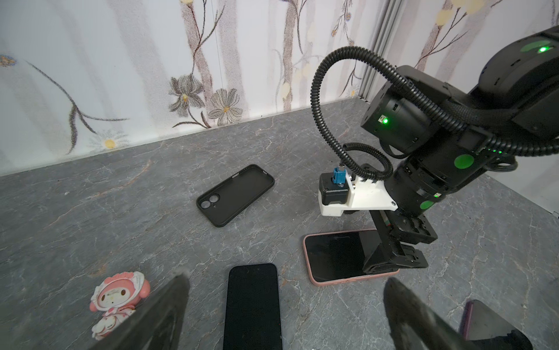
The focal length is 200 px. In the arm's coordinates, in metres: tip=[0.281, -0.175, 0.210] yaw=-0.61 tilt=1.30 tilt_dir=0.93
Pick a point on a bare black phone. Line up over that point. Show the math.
Bare black phone: at (252, 306)
Going straight down, the gripper lands: below the image
Offset right in the image ≈ -0.022 m
Offset up in the image ≈ 0.043 m
Image right, in the arm's axes = (cos(yaw), sin(yaw)) = (cos(-0.61), sin(-0.61)) = (0.820, -0.573)
Image up, in the arm's axes = (-sin(yaw), cos(yaw)) = (0.573, 0.820)
Move = offset right · image right + offset up · image up = -0.022 · (0.820, -0.573) + 0.043 · (0.573, 0.820) = (0.007, 0.048) m
New position = tip + move = (0.281, -0.175) + (0.007, 0.048) = (0.288, -0.127) m
Distance to move = √(0.007² + 0.048²) = 0.049 m
Already lined up (within 0.02 m)? 0.049 ≥ 0.02, so no
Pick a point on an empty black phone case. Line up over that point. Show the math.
Empty black phone case: at (235, 195)
Going straight down, the gripper lands: below the image
Offset right in the image ≈ -0.074 m
Offset up in the image ≈ 0.221 m
Image right, in the arm's axes = (cos(yaw), sin(yaw)) = (cos(-0.61), sin(-0.61)) = (0.820, -0.573)
Image up, in the arm's axes = (-sin(yaw), cos(yaw)) = (0.573, 0.820)
Move = offset right · image right + offset up · image up = -0.074 · (0.820, -0.573) + 0.221 · (0.573, 0.820) = (0.066, 0.224) m
New position = tip + move = (0.281, -0.175) + (0.066, 0.224) = (0.347, 0.049) m
Distance to move = √(0.066² + 0.224²) = 0.234 m
Already lined up (within 0.02 m)? 0.234 ≥ 0.02, so no
